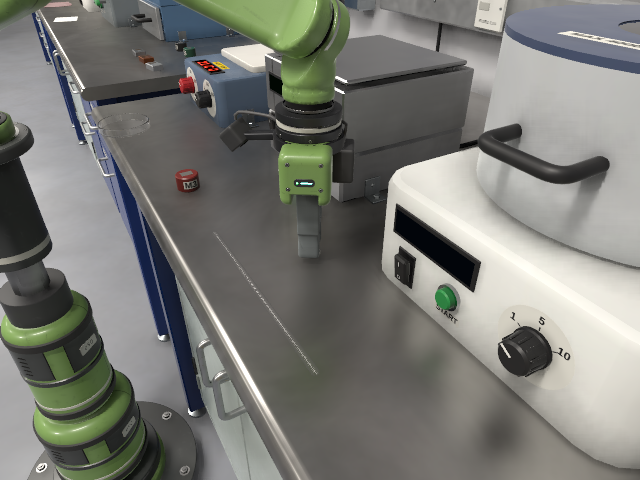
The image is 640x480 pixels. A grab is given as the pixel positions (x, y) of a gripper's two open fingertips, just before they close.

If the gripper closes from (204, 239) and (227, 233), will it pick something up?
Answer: No

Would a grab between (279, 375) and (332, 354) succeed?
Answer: No

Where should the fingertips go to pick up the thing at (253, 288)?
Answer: [[243, 297], [269, 288]]

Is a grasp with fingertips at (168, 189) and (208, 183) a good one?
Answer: Yes

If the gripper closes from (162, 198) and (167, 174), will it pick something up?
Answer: No

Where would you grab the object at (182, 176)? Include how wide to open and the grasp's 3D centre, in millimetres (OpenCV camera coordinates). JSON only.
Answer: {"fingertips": [[169, 187], [207, 182]], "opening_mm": 52, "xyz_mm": [-186, -78, 671]}

